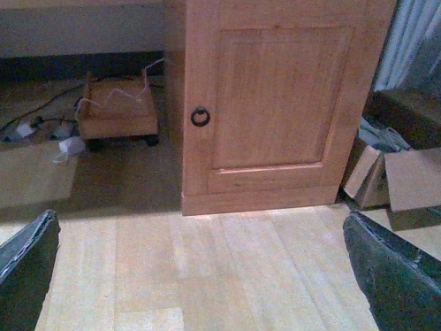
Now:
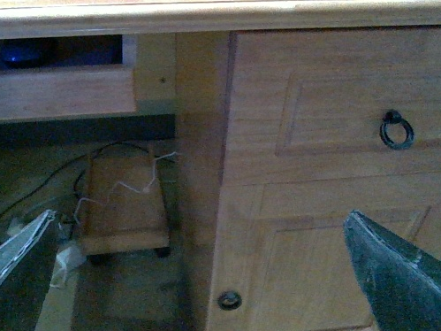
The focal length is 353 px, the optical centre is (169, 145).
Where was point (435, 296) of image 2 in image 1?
on the gripper
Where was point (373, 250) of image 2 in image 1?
on the gripper
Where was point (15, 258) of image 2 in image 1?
on the gripper
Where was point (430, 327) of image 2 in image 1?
on the gripper
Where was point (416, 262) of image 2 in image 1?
on the gripper
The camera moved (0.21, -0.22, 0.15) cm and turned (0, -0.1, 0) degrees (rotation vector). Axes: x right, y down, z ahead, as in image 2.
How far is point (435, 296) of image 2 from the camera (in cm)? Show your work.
In image 1: it moves with the camera, so can't triangulate
Depth by eye ≈ 7.1 cm
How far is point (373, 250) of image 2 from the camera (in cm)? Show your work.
In image 1: it moves with the camera, so can't triangulate
Depth by eye ≈ 8.8 cm
